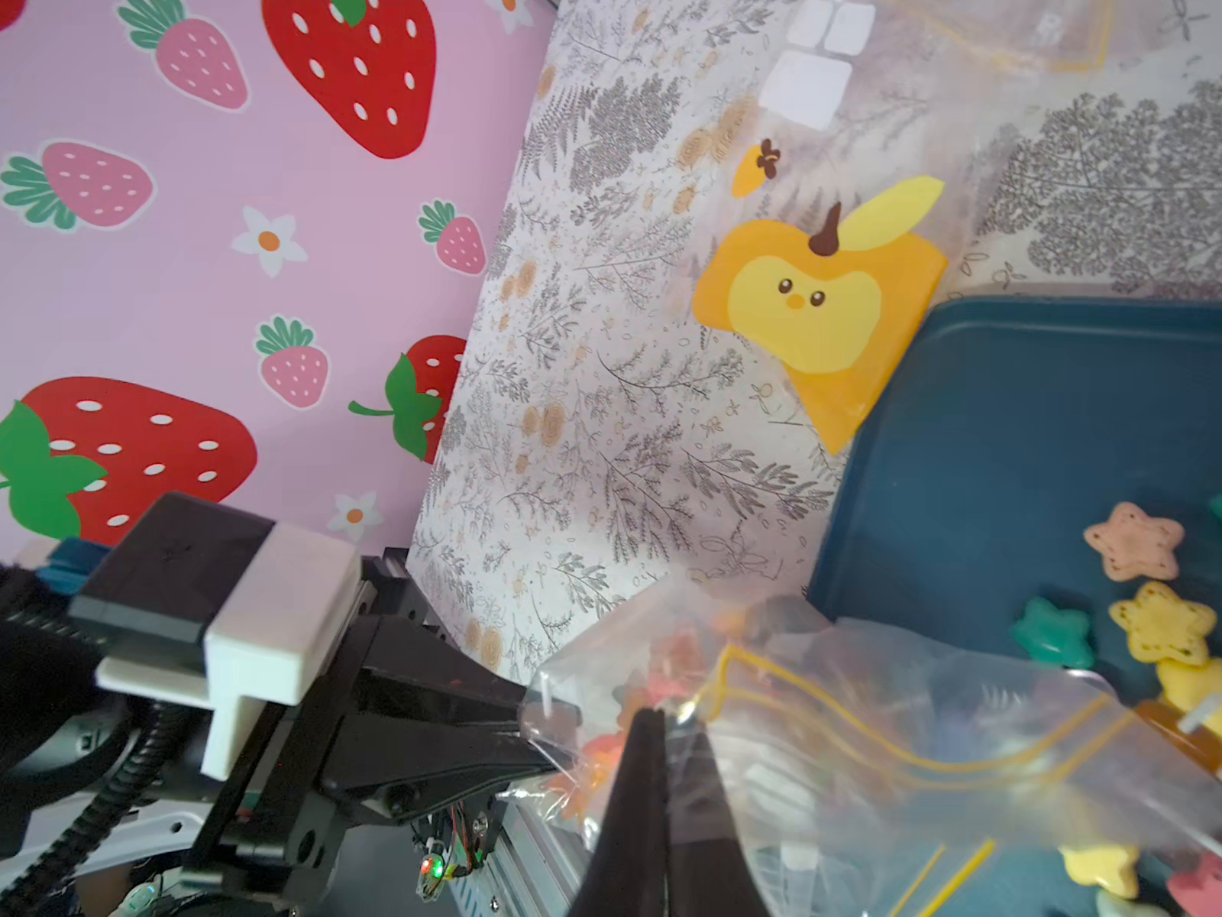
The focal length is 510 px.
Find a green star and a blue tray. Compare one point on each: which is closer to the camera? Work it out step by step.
Green star: pixel (1052, 632), depth ≈ 18.1 cm
Blue tray: pixel (1052, 409), depth ≈ 20.2 cm
Compare the depths: 18.1 < 20.2
Closer to the camera: green star
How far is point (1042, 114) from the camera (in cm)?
22.7
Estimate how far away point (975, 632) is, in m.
0.207
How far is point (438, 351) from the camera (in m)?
0.694
